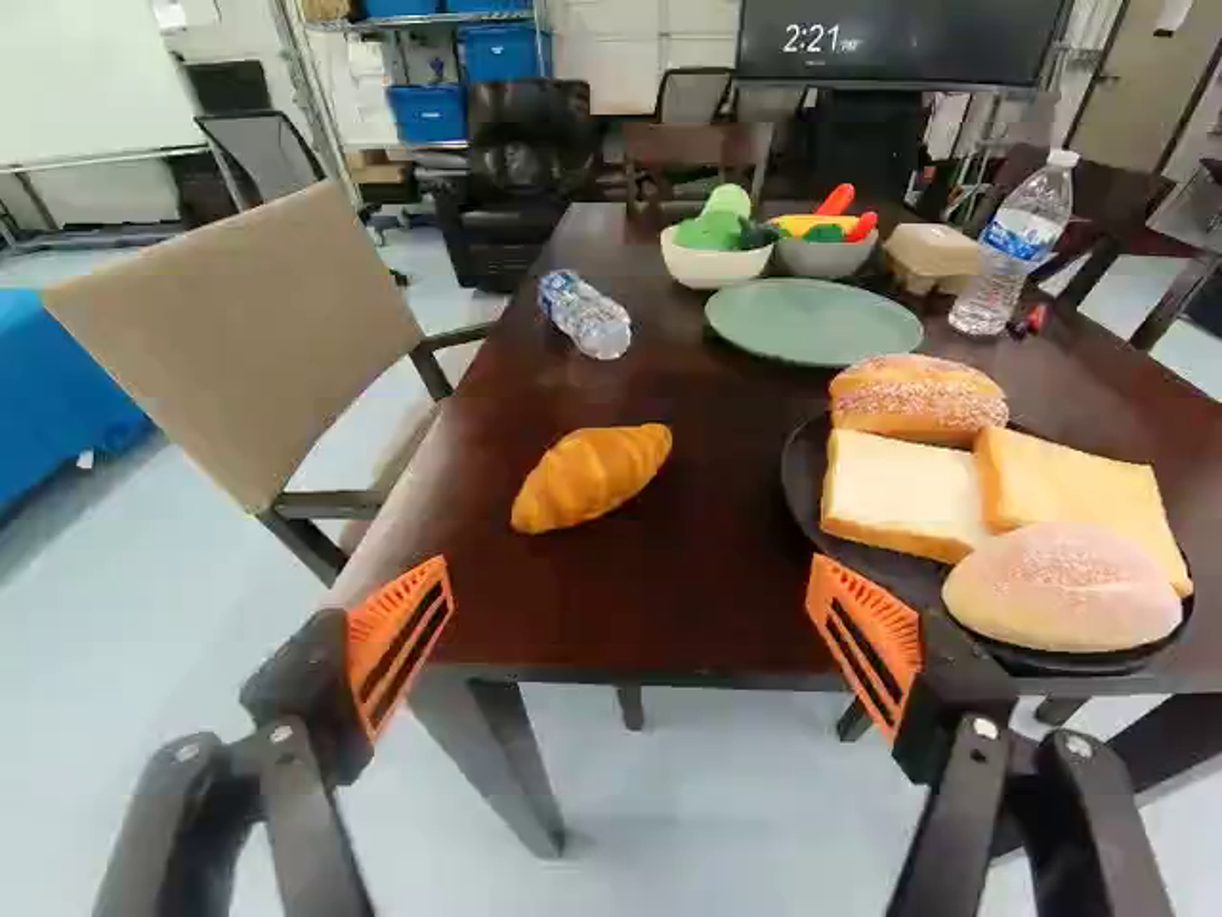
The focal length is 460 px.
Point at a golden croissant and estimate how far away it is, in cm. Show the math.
Location: (594, 478)
Edge pixels: (575, 430), (603, 515)
Size in the image = √((603 - 575)² + (515 - 430)²) = 89 px
Physical size ≈ 6.5 cm
Distance from the camera = focal length × physical size / size in the image = 460 × 6.5 / 89 = 33.6 cm
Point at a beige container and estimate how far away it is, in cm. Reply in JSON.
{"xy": [932, 256], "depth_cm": 62.5}
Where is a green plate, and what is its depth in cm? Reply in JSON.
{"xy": [816, 321], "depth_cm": 57.4}
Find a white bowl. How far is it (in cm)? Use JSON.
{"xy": [703, 264], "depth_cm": 62.5}
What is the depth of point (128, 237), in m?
3.533
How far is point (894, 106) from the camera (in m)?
2.594
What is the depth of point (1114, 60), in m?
3.020
